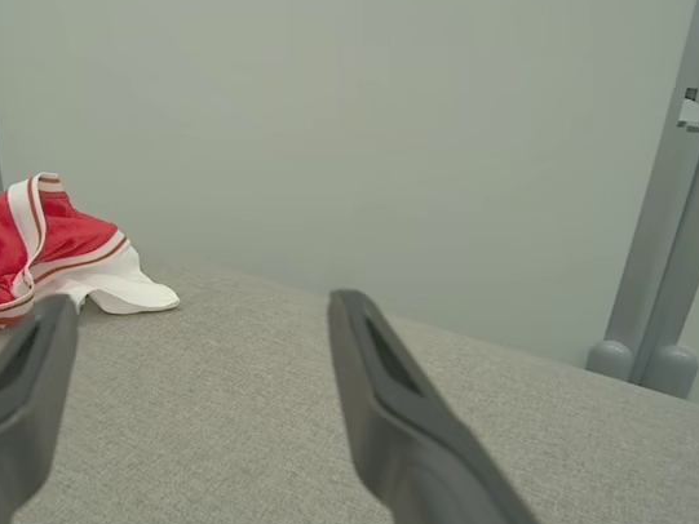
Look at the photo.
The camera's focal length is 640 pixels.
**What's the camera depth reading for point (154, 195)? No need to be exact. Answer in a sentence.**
The camera is separated from point (154, 195) by 880 mm.

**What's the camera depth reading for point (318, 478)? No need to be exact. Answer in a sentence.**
The camera is separated from point (318, 478) by 309 mm.

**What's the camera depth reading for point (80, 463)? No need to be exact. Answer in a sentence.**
The camera is separated from point (80, 463) by 293 mm.

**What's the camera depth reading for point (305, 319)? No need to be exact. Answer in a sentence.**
The camera is separated from point (305, 319) by 467 mm.

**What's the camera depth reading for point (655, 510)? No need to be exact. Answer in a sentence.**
The camera is separated from point (655, 510) by 327 mm.

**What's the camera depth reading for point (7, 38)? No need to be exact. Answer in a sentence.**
The camera is separated from point (7, 38) by 876 mm.

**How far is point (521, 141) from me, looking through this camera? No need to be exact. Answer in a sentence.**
The distance between the camera and point (521, 141) comes out to 689 mm.

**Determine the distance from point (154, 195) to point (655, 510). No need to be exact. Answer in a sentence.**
The segment joining point (154, 195) and point (655, 510) has a length of 719 mm.

